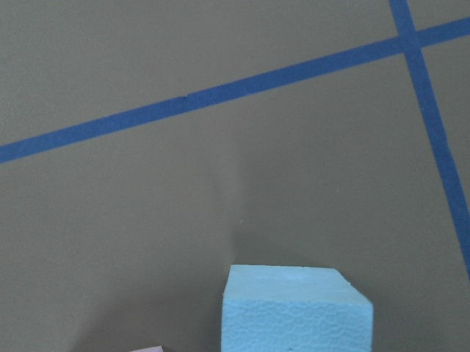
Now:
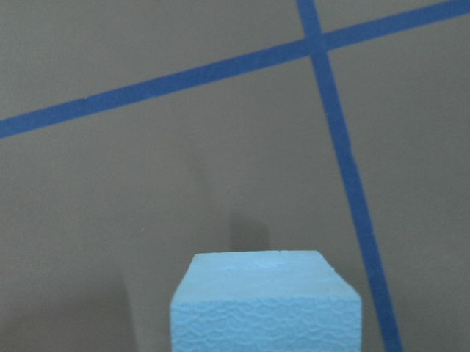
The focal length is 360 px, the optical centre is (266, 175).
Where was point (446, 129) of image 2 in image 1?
out of view
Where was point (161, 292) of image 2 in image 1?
hidden
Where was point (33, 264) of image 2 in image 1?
[134, 255]
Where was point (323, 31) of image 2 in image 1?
[417, 29]
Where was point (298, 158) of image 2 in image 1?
[393, 153]
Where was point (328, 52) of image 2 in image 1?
[422, 49]
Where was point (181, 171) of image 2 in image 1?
[277, 165]
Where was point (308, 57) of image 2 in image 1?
[402, 54]
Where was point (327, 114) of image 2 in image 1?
[421, 109]
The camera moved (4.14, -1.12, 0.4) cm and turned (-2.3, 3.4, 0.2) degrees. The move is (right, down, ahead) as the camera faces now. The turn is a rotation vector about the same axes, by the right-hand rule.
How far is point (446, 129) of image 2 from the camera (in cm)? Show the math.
In image 1: out of view, so can't triangulate
Estimated depth ≈ 20.2 cm
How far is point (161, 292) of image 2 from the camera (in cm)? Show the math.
In image 1: hidden, so can't triangulate
Estimated depth ≈ 19.7 cm
